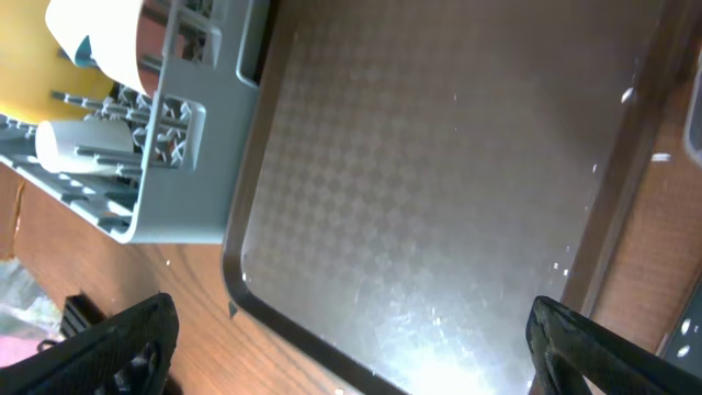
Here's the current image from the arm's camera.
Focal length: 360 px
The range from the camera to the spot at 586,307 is twenty centimetres.
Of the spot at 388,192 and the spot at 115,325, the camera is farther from the spot at 388,192.
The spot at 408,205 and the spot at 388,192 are two centimetres apart.
